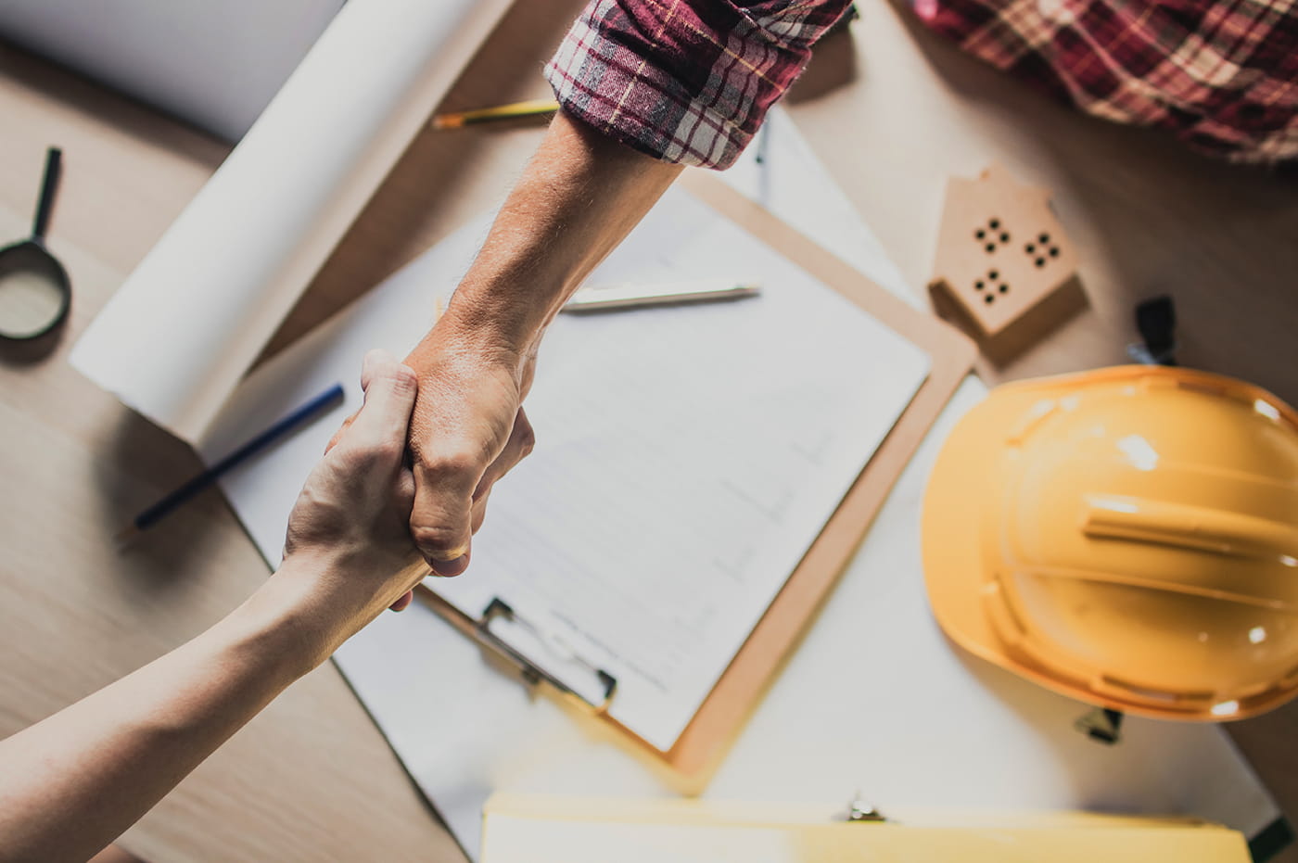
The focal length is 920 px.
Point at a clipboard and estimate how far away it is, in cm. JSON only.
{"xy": [818, 554], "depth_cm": 54.3}
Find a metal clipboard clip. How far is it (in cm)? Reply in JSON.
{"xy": [522, 659], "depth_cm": 52.4}
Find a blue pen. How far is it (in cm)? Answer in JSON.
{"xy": [231, 463], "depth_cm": 53.5}
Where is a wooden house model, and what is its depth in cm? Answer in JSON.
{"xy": [1003, 263], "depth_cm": 56.3}
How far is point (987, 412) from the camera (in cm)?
54.7
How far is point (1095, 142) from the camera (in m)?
0.584
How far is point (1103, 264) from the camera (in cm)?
57.3
